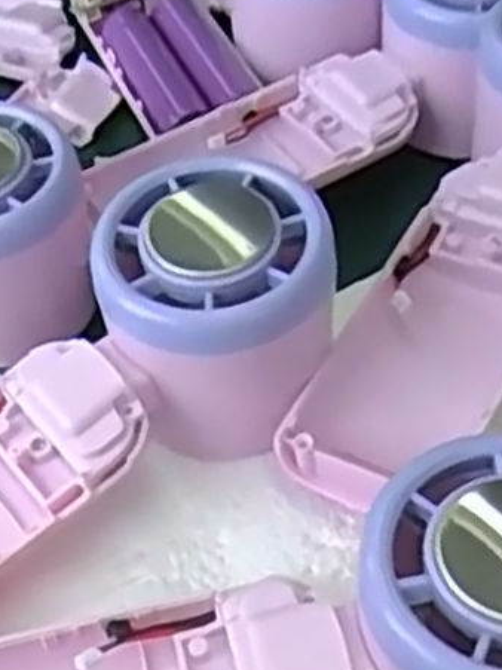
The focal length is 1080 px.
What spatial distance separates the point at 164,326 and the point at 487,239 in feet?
0.312

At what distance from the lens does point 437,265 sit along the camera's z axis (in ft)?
0.949

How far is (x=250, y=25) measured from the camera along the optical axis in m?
0.374

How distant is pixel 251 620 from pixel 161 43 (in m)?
0.249

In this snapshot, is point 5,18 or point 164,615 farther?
point 5,18

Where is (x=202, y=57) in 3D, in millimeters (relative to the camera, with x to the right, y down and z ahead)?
(-18, -101, 407)

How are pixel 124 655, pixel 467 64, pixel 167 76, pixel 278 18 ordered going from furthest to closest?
pixel 167 76 > pixel 278 18 > pixel 467 64 > pixel 124 655

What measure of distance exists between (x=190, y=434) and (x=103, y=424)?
0.029 metres

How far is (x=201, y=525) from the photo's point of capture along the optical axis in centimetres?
26.4

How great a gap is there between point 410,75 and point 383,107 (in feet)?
0.062

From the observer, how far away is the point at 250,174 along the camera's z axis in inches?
10.30

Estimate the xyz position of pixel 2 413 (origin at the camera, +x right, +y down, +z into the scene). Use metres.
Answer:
(-0.061, 0.019, 0.263)

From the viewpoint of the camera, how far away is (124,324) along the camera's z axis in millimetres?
249

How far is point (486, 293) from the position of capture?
0.912 feet

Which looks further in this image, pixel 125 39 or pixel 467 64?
pixel 125 39

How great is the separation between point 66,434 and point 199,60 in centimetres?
20.4

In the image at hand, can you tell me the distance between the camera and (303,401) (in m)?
0.260

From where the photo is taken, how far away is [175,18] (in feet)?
1.306

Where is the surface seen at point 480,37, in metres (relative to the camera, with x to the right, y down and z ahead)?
(0.063, -0.081, 0.307)

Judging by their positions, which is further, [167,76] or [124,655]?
[167,76]

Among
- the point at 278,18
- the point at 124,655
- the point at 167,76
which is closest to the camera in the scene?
the point at 124,655

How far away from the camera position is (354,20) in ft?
1.173

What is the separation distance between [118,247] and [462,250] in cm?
9.2
